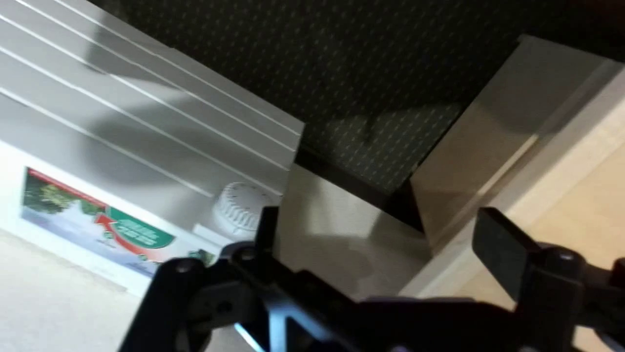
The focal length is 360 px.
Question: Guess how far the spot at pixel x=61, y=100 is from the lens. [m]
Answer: 0.441 meters

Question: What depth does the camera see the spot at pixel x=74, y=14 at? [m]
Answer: 0.620 meters

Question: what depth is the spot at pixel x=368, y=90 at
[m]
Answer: 0.883 meters

